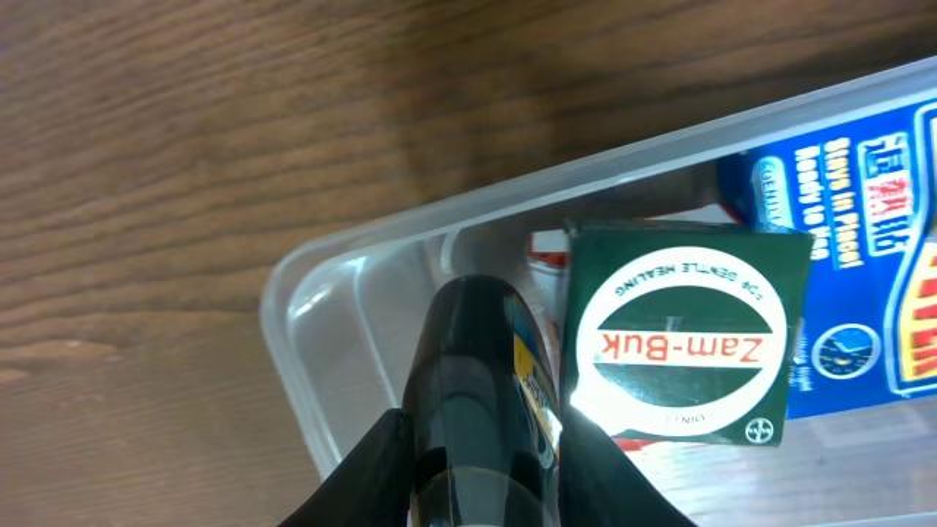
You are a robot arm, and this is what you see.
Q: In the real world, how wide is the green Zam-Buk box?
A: About 0.06 m across.
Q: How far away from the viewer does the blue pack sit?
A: Close to 0.14 m.
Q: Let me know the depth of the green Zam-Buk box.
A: That's 0.13 m.
